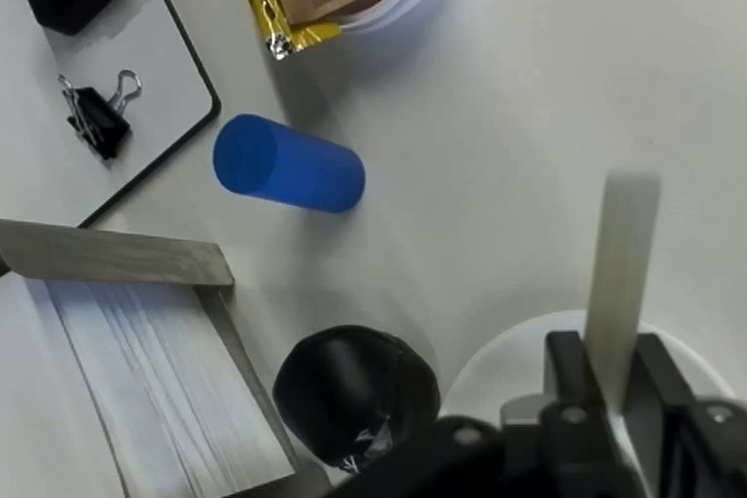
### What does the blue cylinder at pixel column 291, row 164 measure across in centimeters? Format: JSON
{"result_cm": 2.9}

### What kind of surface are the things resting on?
A plain, light-coloured tabletop.

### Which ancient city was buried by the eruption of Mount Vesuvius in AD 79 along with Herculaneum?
Pompeii was buried along with Herculaneum.

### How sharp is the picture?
It is somewhat soft, with the end of the pale stick looking blurred.

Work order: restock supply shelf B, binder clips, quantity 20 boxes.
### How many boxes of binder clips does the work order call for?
The work order calls for 20 boxes of binder clips.

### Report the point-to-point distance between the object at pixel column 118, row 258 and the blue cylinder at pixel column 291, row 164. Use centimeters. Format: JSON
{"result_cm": 8.3}

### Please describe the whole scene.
A black gripper holds a pale, flat stick over a light tabletop, with a white round item beneath it. Around it are a blue cylinder, a rounded black object and a grey-sided holder with a stack of white sheets. A black binder clip lies on a white board with a dark edge, and part of a shiny gold wrapper shows at the top.

